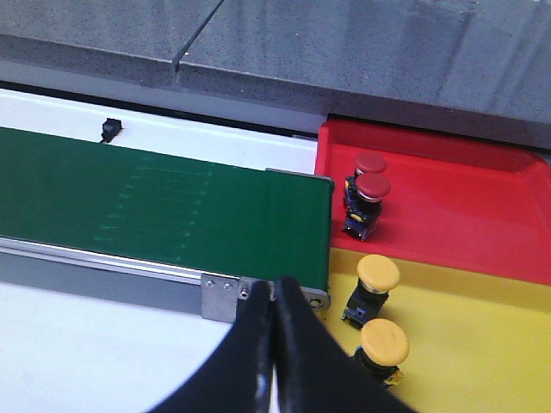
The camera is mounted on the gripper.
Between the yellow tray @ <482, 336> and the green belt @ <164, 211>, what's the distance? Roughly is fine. 13 in
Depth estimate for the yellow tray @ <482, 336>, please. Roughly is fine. 17 in
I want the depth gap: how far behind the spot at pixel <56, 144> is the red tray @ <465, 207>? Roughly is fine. 4 in
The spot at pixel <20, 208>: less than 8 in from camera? no
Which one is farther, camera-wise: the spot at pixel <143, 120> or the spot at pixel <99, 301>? the spot at pixel <143, 120>
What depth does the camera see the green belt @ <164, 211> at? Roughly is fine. 16 in
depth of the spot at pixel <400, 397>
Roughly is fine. 15 in
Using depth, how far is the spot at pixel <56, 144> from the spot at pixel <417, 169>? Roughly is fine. 19 in
